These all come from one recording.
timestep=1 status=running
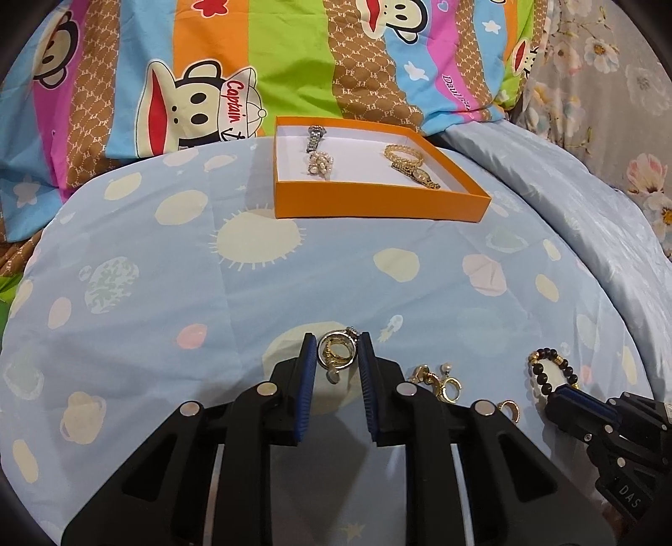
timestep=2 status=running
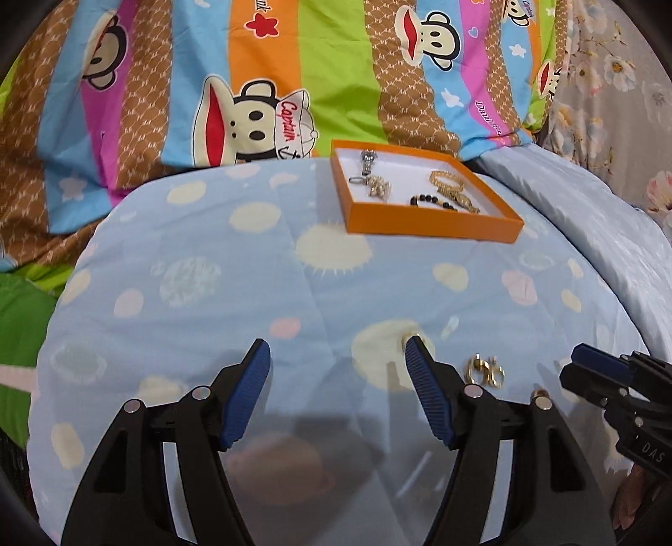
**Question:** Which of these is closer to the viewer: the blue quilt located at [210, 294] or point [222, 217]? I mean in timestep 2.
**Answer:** blue quilt located at [210, 294]

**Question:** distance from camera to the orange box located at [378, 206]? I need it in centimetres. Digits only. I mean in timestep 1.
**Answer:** 20.3

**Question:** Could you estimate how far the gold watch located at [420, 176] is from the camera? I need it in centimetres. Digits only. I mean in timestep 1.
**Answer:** 27.3

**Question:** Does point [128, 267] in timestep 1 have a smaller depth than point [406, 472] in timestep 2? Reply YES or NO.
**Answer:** NO

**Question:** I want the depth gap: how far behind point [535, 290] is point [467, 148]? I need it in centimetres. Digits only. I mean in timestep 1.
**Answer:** 20.2

